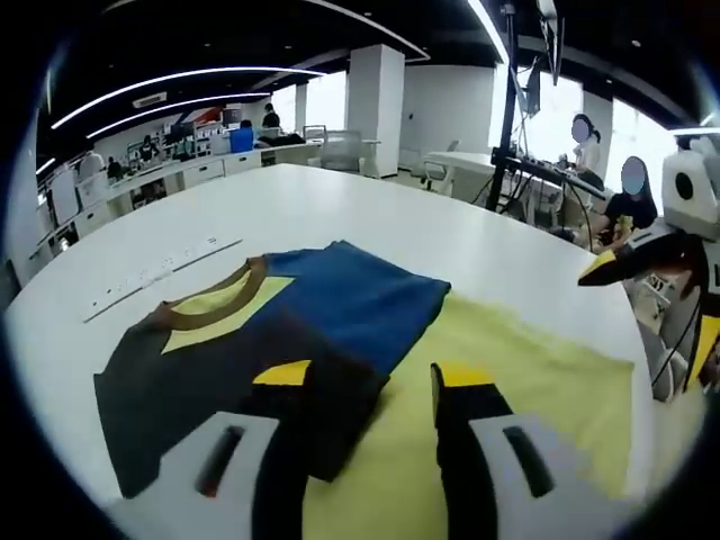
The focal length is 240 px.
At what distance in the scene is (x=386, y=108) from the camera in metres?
3.603

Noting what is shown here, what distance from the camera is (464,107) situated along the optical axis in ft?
11.953

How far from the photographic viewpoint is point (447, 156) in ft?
5.865

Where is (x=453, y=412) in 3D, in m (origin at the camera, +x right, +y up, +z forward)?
(0.029, -0.052, 0.068)

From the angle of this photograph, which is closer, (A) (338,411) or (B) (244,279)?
(A) (338,411)

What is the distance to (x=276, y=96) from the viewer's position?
518.1 centimetres

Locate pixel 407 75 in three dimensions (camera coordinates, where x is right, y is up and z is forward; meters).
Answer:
(0.807, 4.082, 3.922)

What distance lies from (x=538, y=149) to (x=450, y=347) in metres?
4.409

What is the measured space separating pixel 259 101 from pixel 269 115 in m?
2.886

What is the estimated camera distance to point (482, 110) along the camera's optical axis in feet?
11.414

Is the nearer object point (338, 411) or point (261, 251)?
point (338, 411)

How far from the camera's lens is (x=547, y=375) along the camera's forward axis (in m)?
0.136

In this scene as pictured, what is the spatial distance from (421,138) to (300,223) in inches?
195.25

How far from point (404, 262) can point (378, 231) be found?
0.089m

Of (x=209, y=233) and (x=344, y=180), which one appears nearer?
(x=209, y=233)

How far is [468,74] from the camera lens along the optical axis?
3261 mm

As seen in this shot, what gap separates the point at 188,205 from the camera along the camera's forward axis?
0.464 meters

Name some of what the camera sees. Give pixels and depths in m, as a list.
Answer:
- bench [371,214]: 0.403 m
- yellow template [529,383]: 0.133 m
